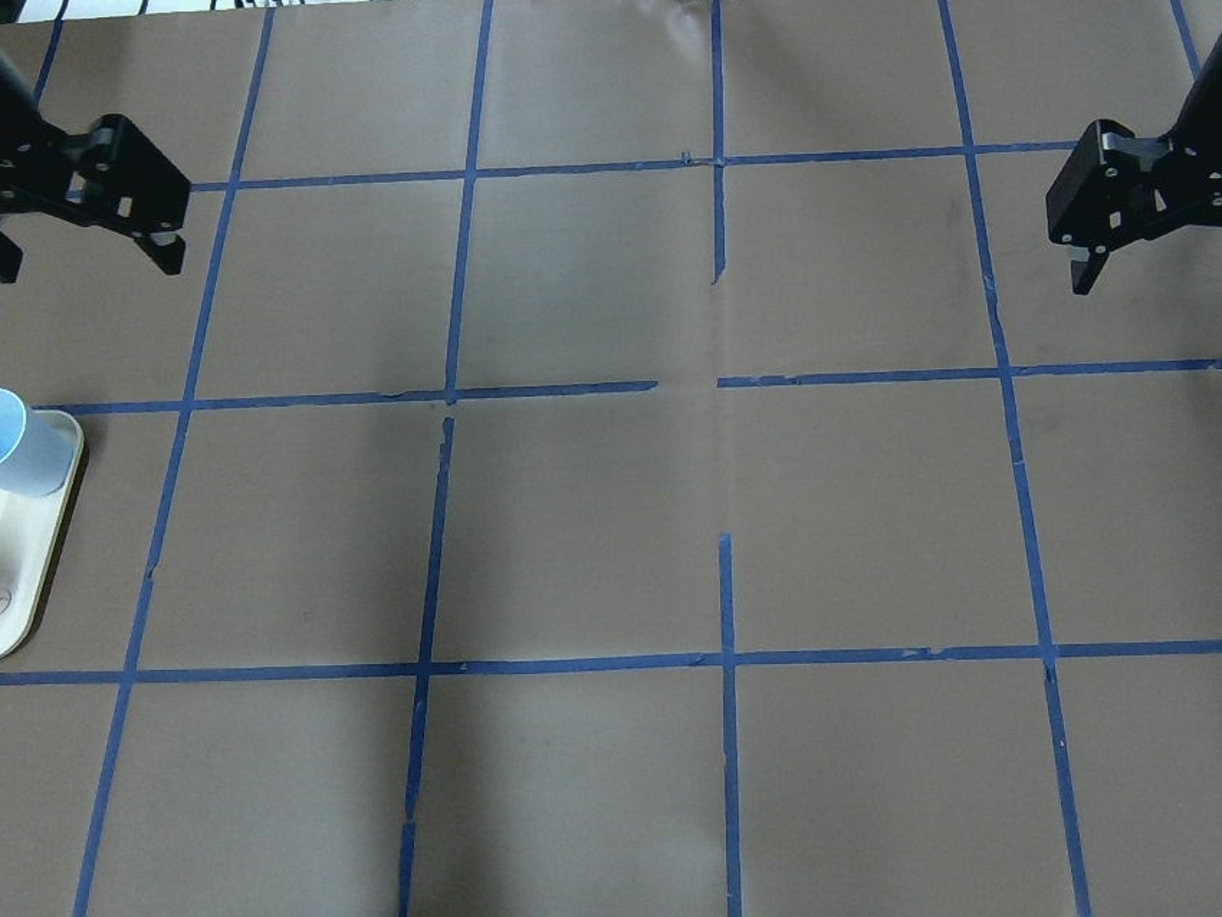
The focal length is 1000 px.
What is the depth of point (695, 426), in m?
0.87
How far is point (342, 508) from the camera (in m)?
0.86
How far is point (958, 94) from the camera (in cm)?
99.7
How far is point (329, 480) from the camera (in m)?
0.87
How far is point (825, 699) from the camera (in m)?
0.77
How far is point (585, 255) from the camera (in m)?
0.94
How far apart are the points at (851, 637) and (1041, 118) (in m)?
0.54
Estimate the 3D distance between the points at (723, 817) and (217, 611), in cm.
44.5
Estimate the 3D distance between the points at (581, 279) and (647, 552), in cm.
27.0
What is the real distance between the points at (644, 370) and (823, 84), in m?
0.36
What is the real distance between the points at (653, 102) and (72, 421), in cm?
61.9
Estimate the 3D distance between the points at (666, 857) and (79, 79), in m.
1.00
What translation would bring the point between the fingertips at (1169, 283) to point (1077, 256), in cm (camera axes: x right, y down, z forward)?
-5.6, -1.1, -2.1
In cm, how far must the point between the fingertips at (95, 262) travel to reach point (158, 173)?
9.3
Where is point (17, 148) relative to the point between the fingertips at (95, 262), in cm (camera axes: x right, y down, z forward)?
2.4, -3.8, -9.9
